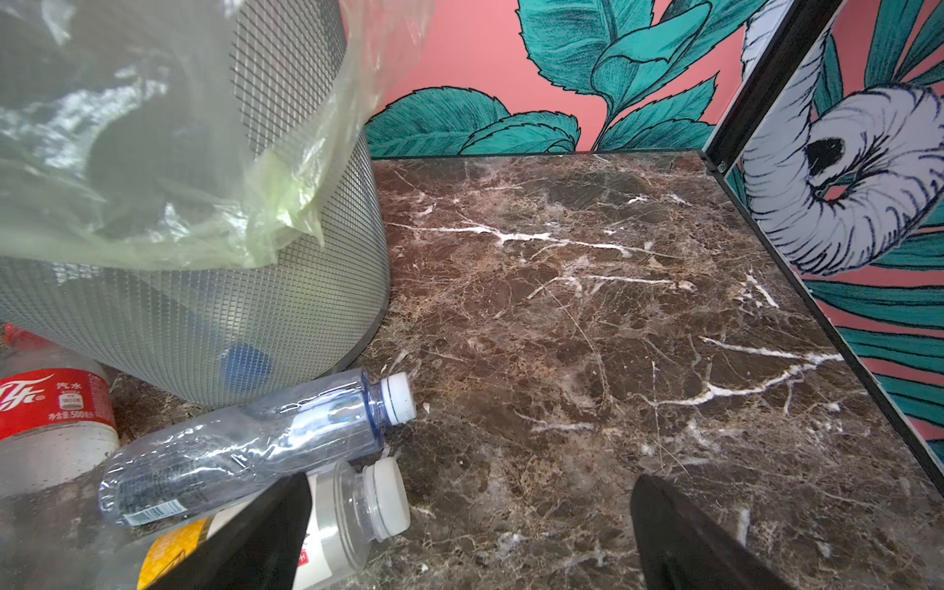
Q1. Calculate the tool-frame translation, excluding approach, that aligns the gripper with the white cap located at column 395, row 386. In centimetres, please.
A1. Left: 4.7 centimetres, down: 6.2 centimetres

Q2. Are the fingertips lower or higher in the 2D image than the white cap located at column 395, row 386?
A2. Lower

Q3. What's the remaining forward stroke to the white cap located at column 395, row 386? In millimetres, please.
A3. About 119 millimetres

